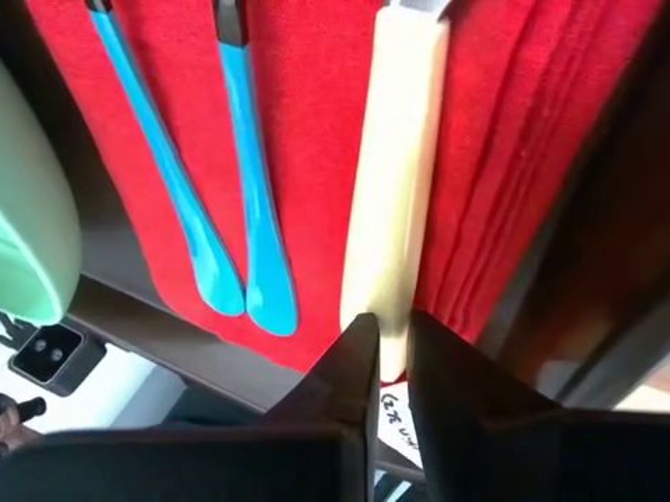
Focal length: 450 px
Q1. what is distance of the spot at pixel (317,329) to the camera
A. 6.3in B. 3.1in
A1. A

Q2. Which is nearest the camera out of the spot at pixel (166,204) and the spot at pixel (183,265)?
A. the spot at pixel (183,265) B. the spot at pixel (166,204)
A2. B

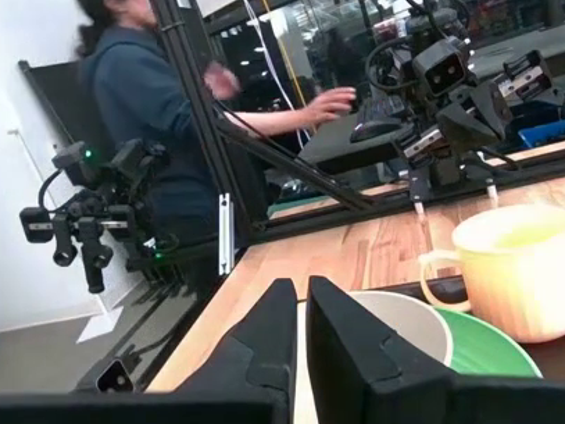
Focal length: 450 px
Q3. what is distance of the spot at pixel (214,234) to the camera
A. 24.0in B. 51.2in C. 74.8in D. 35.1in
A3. D

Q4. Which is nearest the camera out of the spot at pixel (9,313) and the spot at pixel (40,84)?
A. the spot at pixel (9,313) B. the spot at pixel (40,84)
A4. B

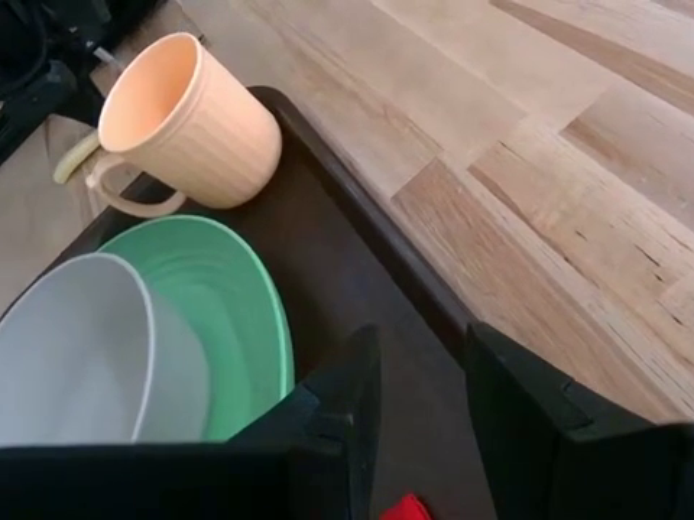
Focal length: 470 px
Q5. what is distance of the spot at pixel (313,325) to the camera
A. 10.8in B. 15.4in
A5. A

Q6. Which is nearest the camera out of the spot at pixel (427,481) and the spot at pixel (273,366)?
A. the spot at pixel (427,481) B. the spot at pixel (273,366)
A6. A

